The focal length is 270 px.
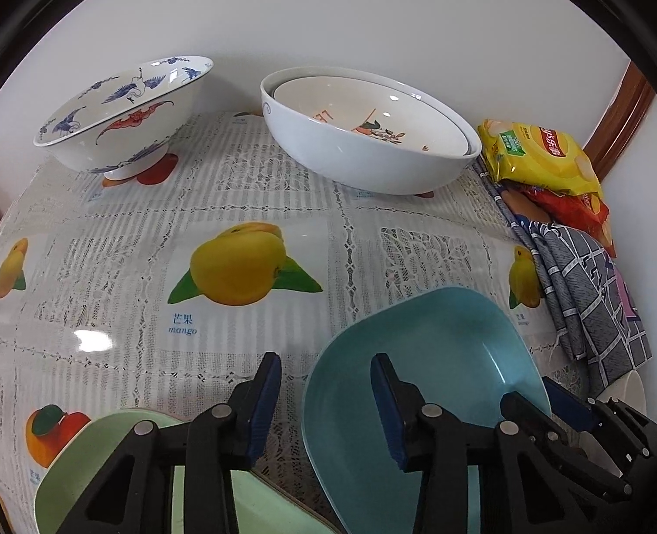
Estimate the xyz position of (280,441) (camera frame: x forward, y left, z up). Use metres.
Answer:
(0.106, 0.023, -0.082)

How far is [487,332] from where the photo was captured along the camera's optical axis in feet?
0.485

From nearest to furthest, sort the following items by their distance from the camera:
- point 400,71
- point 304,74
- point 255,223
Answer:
1. point 255,223
2. point 304,74
3. point 400,71

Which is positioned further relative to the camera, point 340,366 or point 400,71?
point 400,71

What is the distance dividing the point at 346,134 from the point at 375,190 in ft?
0.196

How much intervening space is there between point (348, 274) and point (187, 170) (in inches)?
6.47

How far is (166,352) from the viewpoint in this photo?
0.388ft

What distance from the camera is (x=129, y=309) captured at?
0.406 feet

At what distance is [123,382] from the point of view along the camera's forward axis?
4.05 inches

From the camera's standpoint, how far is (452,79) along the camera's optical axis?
27.0cm

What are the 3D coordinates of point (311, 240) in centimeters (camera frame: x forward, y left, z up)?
(17.1, 1.1, 1.7)

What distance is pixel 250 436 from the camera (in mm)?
64

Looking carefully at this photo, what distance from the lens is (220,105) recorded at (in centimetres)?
27.1

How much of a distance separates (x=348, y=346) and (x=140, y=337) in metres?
0.113

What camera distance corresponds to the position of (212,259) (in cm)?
14.7

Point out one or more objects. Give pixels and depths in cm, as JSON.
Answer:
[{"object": "blue plate", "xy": [444, 338], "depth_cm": 15.0}]

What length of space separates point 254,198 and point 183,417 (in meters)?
0.152

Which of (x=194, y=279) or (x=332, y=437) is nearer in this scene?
(x=332, y=437)
